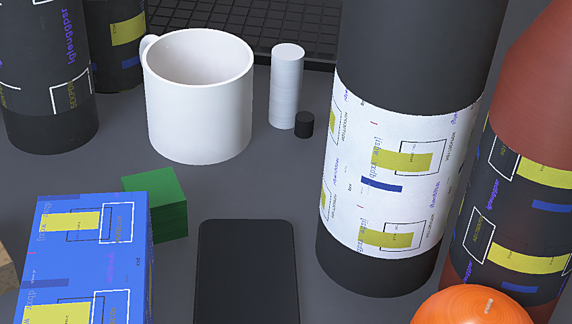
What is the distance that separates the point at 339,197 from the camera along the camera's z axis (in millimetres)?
454

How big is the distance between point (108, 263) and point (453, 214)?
274 millimetres

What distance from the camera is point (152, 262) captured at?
1.590 ft

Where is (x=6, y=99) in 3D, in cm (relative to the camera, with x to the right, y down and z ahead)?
(-21.8, -4.9, 55.9)

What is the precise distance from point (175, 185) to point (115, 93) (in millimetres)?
184

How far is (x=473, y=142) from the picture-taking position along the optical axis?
2.066 feet

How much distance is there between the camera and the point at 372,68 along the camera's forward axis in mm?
384

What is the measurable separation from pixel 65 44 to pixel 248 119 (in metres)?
0.156

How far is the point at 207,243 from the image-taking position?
1.675 feet

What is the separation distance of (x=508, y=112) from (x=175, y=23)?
0.434 m

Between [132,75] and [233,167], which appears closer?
[233,167]

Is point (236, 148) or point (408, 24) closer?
point (408, 24)

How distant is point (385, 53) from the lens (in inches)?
14.71

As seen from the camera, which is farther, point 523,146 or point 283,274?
point 283,274

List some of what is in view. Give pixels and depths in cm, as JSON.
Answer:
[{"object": "cap", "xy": [304, 124], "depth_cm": 61.1}, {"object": "cylinder", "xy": [285, 84], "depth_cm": 60.0}, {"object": "mug", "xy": [200, 109], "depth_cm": 55.2}, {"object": "block", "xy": [162, 202], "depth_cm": 49.7}]

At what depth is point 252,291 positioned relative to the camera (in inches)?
18.88

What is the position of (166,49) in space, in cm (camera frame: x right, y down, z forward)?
(-10.0, -9.4, 60.0)

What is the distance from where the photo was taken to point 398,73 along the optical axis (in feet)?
1.237
